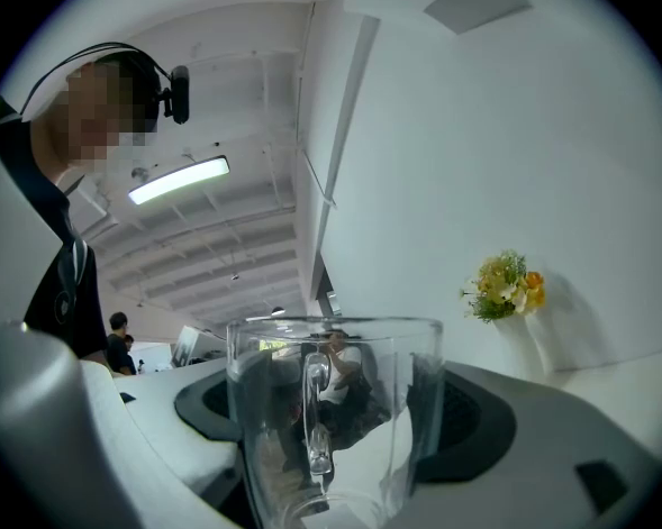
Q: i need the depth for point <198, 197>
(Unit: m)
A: about 2.22 meters
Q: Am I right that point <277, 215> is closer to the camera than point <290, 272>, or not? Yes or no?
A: yes
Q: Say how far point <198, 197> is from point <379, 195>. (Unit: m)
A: about 2.82 meters
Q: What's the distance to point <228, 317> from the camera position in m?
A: about 6.08 meters
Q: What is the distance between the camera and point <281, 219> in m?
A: about 3.56 meters
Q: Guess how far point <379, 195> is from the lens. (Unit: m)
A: about 0.80 meters
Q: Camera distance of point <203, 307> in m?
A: about 5.12 meters
